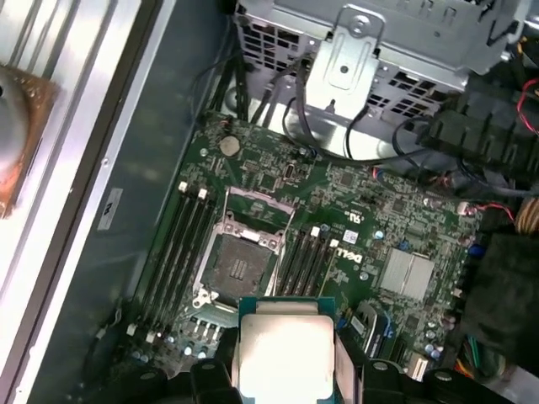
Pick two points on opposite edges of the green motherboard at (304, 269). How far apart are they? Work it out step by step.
Real size ≈ 29.9 cm
Edges: (162, 222), (443, 315)
Apparent size = √((443 - 162)² + (315 - 222)²) = 296 px
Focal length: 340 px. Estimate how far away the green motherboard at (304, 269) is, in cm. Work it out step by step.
Depth = focal length × real size / apparent size = 340 × 29.9 / 296 = 34.3 cm
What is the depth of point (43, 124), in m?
0.362
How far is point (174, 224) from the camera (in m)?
0.335
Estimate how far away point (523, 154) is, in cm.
26.9
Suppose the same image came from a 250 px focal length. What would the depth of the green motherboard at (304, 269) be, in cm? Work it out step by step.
Depth = focal length × real size / apparent size = 250 × 29.9 / 296 = 25.3 cm
